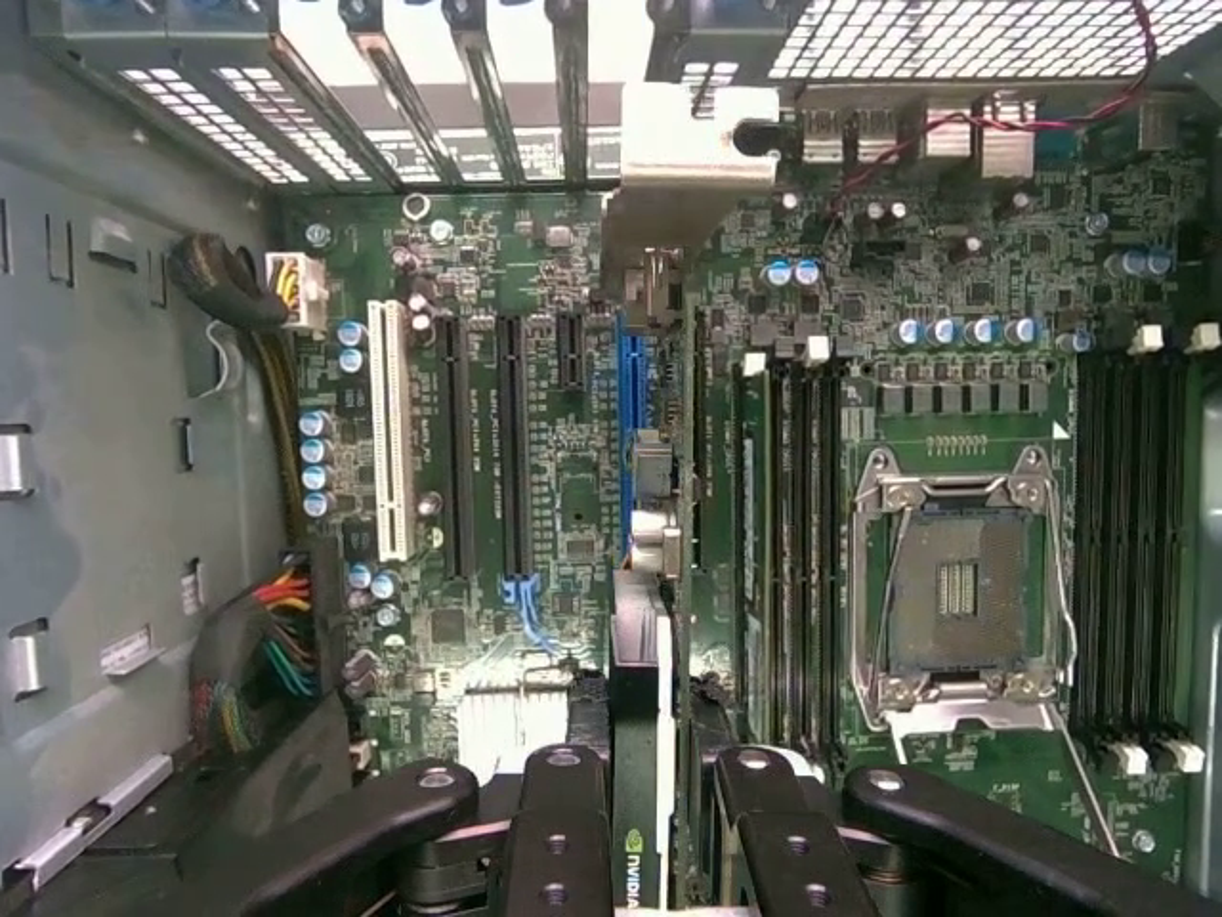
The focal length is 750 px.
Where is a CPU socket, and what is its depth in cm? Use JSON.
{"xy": [961, 631], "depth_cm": 27.0}
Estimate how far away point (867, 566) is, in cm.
26.8
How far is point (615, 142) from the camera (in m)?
0.22
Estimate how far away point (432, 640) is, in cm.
26.6
